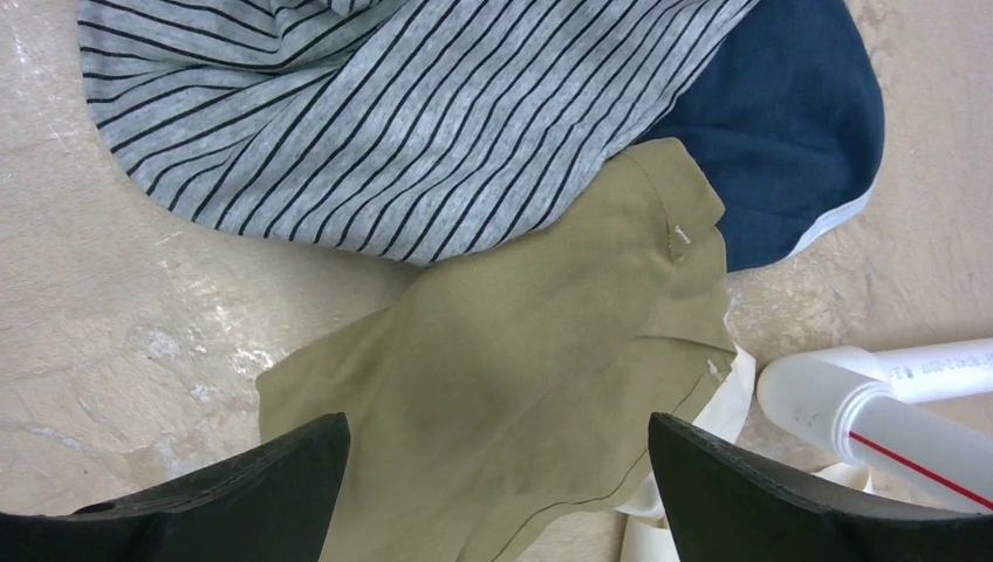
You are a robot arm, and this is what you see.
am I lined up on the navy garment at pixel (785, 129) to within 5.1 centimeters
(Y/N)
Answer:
N
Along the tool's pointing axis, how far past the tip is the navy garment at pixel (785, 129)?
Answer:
9.6 centimeters
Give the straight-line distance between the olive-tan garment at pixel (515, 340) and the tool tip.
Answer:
2.2 centimeters
